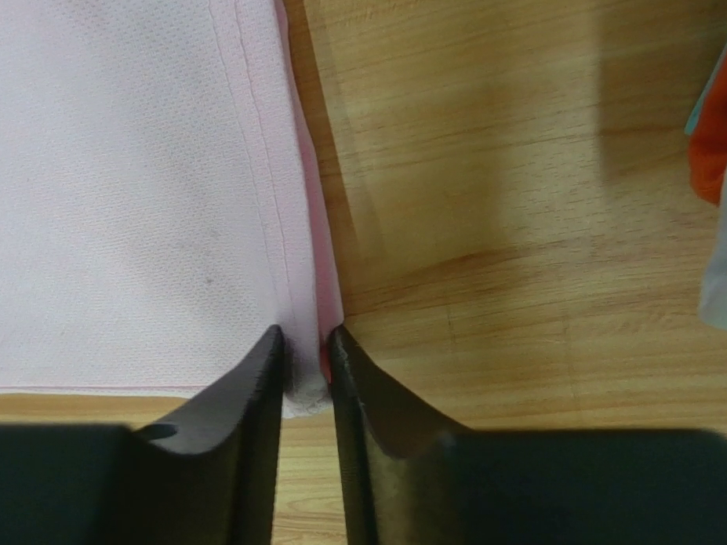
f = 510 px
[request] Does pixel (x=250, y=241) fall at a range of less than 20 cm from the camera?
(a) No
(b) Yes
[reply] (b)
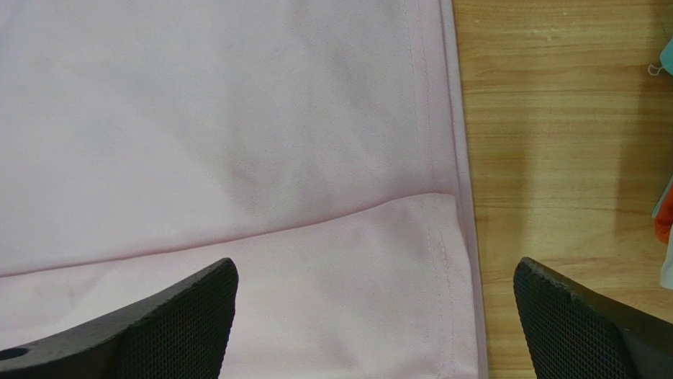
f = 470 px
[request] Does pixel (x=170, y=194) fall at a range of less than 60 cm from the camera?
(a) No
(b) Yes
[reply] (b)
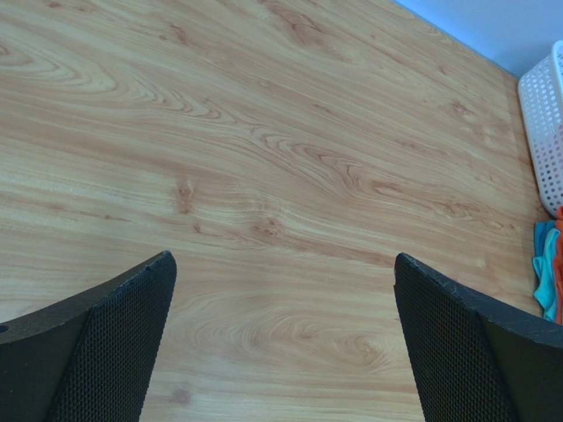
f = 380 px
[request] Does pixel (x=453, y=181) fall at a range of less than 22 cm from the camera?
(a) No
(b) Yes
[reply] (a)
